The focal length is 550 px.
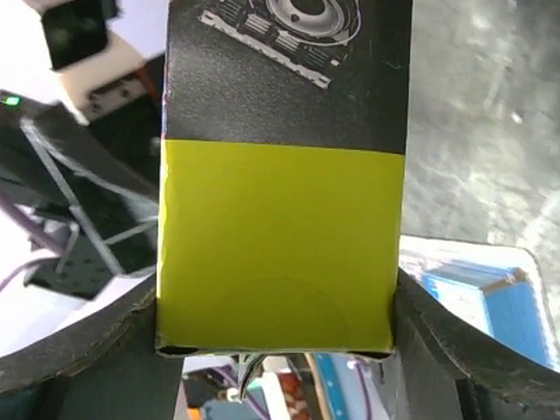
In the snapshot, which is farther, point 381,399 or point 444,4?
point 381,399

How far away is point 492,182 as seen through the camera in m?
0.246

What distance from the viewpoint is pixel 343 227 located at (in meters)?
0.119

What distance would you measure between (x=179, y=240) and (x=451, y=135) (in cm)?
19.7

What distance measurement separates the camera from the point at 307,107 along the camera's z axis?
11.8 cm

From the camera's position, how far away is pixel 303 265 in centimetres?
11.8

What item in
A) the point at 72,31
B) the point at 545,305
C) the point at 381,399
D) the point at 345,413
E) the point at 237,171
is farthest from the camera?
the point at 345,413

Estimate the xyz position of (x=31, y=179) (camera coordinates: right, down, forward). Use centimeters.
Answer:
(-16.4, -2.0, 36.9)

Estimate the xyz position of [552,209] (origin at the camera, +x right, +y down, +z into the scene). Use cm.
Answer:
(10.4, 0.0, 20.4)

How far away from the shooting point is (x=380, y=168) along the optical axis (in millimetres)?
119

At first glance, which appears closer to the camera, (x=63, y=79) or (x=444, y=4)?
(x=444, y=4)

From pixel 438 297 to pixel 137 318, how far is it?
8.51 inches

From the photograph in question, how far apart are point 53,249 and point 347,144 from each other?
0.349 meters

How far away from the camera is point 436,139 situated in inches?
11.64

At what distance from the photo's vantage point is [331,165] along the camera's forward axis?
11.8 cm

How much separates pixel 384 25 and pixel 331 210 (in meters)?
0.042

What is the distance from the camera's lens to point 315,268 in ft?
0.389

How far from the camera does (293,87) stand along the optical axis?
11.8cm

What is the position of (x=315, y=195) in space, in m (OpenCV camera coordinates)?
(0.008, -0.003, 0.118)

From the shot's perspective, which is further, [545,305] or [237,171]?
[545,305]

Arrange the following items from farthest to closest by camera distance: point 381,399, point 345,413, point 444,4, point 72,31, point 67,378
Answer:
point 345,413, point 381,399, point 72,31, point 444,4, point 67,378

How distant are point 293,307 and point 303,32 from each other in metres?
0.059
